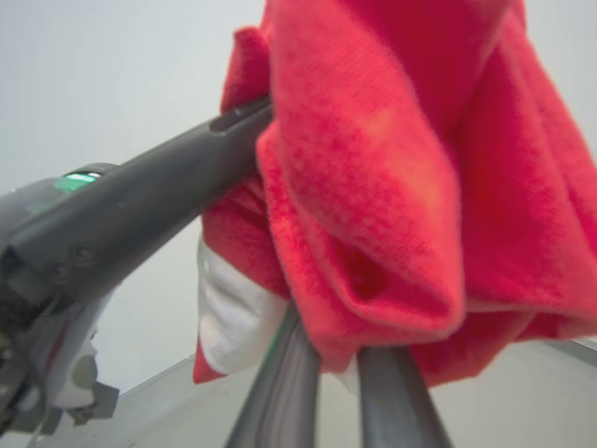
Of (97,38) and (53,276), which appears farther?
(97,38)

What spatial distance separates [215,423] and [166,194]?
74.3 centimetres

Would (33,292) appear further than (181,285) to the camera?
No

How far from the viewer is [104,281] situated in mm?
88

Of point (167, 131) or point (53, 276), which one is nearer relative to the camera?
point (53, 276)

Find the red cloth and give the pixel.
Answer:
(428, 186)

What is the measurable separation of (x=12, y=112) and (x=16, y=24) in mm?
137

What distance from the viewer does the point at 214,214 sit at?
0.100 meters

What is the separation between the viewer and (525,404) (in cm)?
57.8

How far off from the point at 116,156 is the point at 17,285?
0.565m

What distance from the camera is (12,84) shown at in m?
0.499

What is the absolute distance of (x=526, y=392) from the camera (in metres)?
0.598

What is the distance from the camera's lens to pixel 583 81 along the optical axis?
47.0 centimetres

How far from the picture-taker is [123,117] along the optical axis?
22.11 inches

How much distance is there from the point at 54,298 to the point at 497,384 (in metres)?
0.811

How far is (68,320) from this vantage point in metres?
0.095

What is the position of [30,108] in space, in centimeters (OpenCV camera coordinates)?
(-42.6, -18.4, 50.9)

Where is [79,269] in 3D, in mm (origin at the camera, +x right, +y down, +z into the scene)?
(-57, 12, 84)
